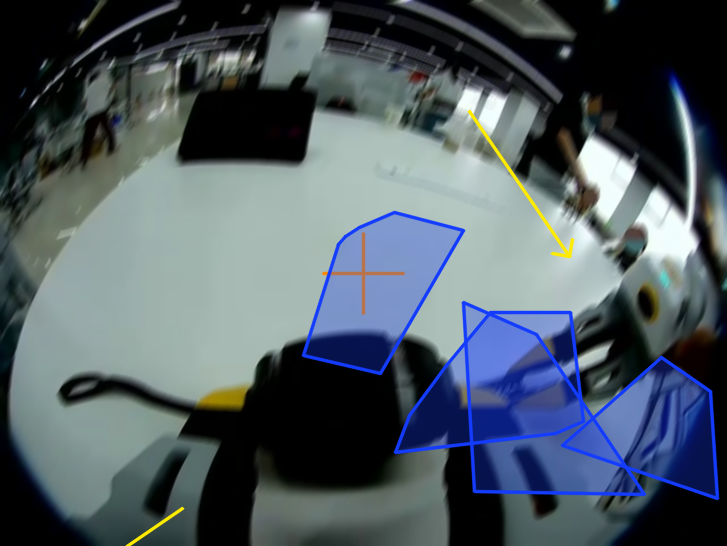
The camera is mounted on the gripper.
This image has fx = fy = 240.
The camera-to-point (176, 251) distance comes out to 0.188 m.
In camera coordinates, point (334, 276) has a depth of 0.215 m.
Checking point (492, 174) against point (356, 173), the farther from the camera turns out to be point (492, 174).
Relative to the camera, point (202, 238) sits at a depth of 0.208 m.
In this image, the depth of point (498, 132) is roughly 4.435 m.
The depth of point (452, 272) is 0.261 m.
